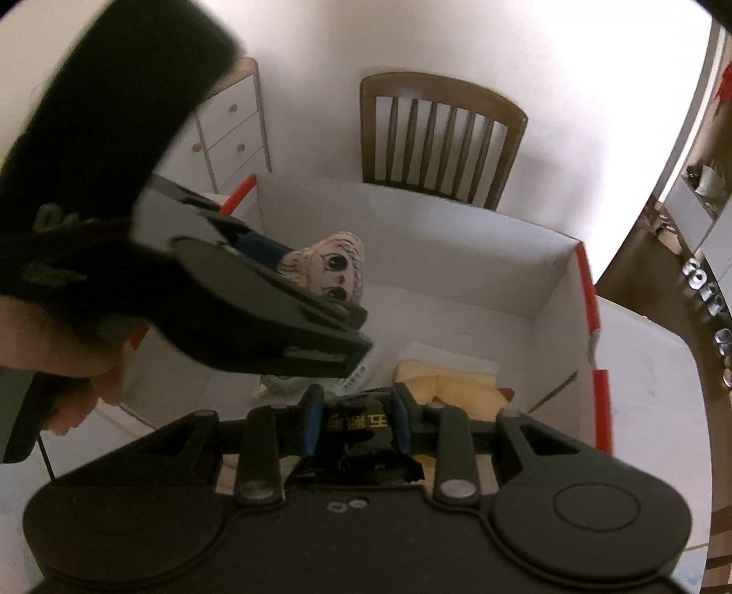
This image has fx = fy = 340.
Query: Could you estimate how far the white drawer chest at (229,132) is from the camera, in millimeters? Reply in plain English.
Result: The camera is separated from the white drawer chest at (229,132) by 813 mm.
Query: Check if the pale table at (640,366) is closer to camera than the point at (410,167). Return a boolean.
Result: True
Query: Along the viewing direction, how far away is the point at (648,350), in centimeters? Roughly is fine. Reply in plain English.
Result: The distance from the camera to the point at (648,350) is 28 cm.
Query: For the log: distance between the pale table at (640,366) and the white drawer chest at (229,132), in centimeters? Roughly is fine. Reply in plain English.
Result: The actual distance between the pale table at (640,366) and the white drawer chest at (229,132) is close to 103 cm.
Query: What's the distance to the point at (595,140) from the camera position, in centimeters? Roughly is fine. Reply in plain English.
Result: The depth of the point at (595,140) is 70 cm.
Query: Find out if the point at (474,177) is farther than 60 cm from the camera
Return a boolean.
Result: True
